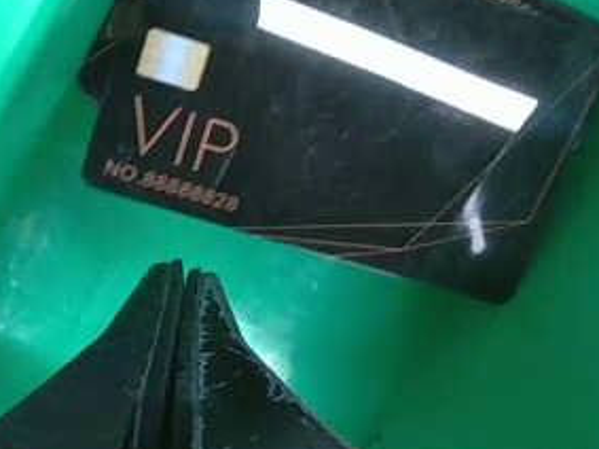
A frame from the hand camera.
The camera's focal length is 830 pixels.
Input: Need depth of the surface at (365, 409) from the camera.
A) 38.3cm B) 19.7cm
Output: B
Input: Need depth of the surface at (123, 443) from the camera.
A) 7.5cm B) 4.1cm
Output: A
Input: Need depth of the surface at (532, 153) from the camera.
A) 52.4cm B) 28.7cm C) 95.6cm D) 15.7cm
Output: D
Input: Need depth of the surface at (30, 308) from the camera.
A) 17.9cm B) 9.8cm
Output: A
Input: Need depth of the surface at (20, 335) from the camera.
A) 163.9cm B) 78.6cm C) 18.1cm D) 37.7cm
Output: C
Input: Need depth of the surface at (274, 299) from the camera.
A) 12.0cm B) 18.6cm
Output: B
